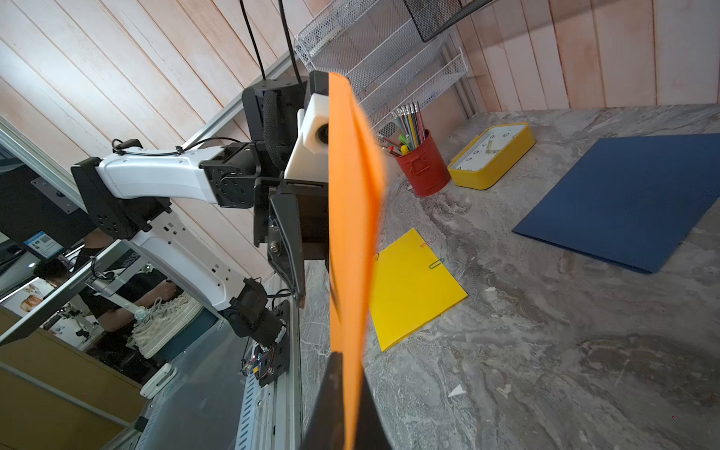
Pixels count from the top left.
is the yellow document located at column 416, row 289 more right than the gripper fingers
yep

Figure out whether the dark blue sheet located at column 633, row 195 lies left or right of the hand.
Going by the photo, right.

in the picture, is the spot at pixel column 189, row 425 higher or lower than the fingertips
The spot at pixel column 189, row 425 is lower in the picture.

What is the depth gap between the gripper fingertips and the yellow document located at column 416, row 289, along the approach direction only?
Roughly 271 mm ahead of the tips.

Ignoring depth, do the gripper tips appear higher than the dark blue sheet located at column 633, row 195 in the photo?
Nope.

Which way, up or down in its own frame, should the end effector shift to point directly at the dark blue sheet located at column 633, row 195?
Move down.

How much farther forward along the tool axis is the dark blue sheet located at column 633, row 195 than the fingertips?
About 235 mm.

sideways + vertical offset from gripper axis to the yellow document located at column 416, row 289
The gripper should go 117 mm to the right and 198 mm down.

